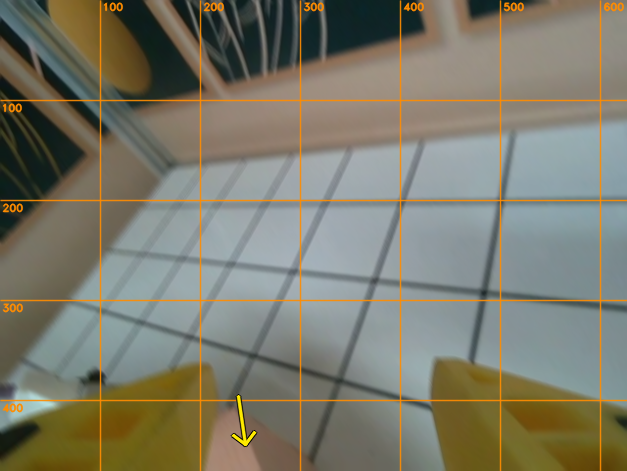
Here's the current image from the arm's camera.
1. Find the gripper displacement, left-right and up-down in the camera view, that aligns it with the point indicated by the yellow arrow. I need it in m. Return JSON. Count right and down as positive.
{"right_m": -0.039, "down_m": 0.121}
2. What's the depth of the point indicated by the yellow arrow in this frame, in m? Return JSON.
{"answer_m": 0.209}
